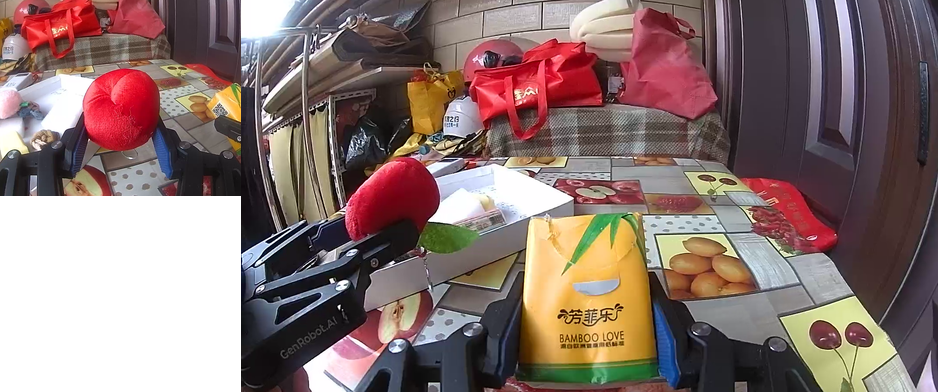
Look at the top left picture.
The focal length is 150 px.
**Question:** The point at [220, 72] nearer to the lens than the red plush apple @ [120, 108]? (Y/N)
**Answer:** N

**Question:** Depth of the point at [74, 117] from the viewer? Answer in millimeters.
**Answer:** roughly 250 millimeters

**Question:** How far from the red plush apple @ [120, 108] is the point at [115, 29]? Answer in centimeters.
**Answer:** roughly 77.5 centimeters

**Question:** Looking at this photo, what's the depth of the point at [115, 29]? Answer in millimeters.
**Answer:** roughly 770 millimeters

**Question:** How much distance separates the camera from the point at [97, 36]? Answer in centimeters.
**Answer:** roughly 73.7 centimeters

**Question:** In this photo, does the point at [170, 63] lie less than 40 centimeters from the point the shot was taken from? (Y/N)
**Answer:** N

